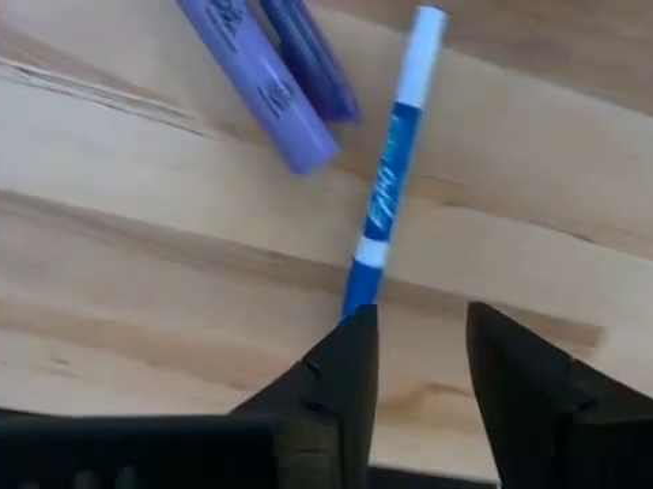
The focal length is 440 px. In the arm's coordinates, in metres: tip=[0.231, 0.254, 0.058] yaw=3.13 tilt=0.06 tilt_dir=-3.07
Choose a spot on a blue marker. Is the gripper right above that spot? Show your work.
Blue marker: pixel (384, 177)
Going straight down, the gripper lands at: (403, 233)
Offset right in the picture ~ -0.007 m
Offset up in the picture ~ 0.024 m
Picture right, in the arm's axes = (cos(yaw), sin(yaw)) = (cos(3.13), sin(3.13)) = (-1.000, 0.012)
Picture up, in the arm's axes = (-sin(yaw), cos(yaw)) = (-0.012, -1.000)
Move = offset right * picture right + offset up * picture up = -0.007 * (-1.000, 0.012) + 0.024 * (-0.012, -1.000) = (0.007, -0.024) m
Target = tip + move = (0.231, 0.254) + (0.007, -0.024) = (0.238, 0.230) m
Distance to move = sqrt(0.007**2 + (-0.024)**2) = 0.025 m
Lined up (within 0.02 m)? 0.025 >= 0.02, so no
